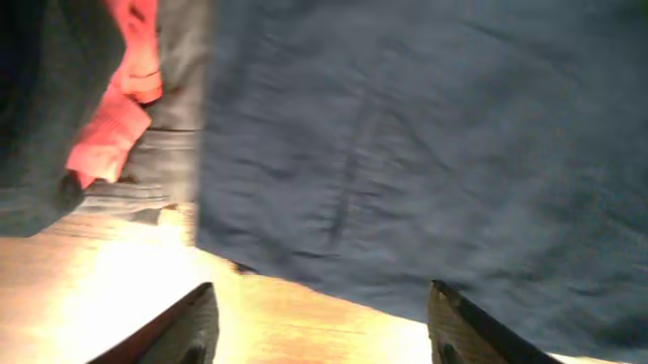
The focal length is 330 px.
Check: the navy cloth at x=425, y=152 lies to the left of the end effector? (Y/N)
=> N
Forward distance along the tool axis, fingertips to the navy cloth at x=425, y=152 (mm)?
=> Along the tool axis, the navy cloth at x=425, y=152 sits beyond the tool tip by 148 millimetres.
